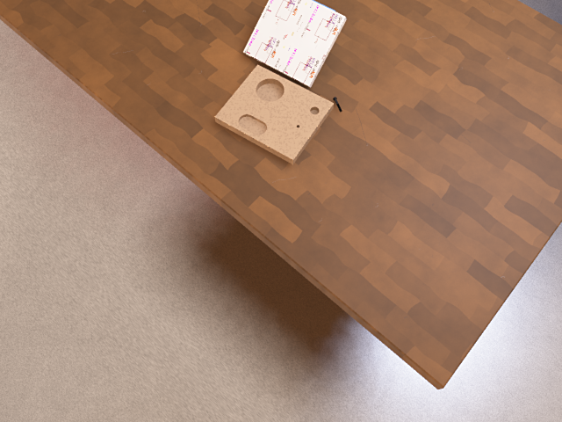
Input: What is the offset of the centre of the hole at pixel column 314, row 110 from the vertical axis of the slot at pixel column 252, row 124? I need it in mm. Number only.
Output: 104
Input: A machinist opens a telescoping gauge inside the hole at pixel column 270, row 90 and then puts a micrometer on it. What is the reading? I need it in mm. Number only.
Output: 47
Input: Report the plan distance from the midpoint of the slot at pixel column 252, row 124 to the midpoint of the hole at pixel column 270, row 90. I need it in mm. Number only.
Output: 73
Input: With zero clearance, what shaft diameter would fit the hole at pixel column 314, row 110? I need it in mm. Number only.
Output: 15
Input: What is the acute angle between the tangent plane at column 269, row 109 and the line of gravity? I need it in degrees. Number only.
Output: 90
